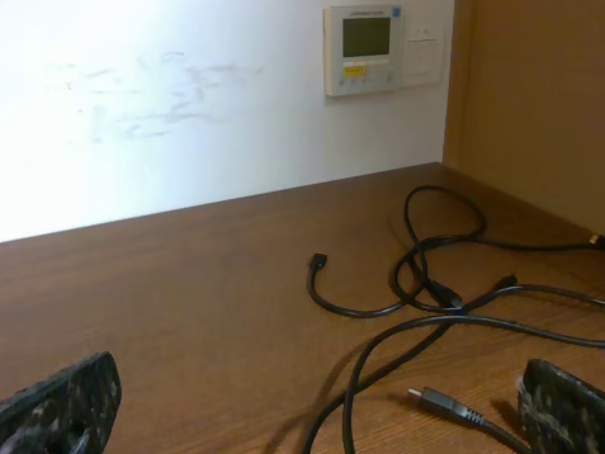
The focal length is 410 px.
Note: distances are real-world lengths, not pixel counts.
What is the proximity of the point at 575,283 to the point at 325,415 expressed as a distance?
308 millimetres

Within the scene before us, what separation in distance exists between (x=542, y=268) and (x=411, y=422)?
0.27m

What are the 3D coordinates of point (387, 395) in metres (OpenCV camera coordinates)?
(0.065, 0.127, 0.308)

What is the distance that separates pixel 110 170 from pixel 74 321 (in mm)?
241

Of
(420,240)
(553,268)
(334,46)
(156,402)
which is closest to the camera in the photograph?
(156,402)

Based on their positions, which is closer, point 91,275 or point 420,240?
point 91,275

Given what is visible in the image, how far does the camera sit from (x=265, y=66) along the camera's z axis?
0.59m

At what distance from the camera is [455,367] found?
1.078 ft

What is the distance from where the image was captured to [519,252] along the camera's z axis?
1.565 feet

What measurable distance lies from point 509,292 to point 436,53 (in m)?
0.44

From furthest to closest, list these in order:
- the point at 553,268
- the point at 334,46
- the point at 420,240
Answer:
the point at 334,46, the point at 420,240, the point at 553,268

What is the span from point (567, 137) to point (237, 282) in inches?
18.20

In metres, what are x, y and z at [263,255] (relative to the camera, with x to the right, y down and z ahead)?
(-0.046, 0.034, 0.497)

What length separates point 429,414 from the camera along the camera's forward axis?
0.29m

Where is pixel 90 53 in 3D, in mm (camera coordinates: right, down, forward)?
(-256, -209, 506)

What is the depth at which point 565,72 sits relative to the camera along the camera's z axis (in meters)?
0.51

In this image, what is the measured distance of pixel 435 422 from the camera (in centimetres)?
28.5

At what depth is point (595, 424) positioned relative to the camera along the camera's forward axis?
0.220 feet

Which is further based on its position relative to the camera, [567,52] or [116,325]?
[567,52]

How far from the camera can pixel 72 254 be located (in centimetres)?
52.0

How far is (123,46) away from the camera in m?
0.52

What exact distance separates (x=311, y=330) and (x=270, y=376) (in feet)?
0.20

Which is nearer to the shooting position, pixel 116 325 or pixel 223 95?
pixel 116 325
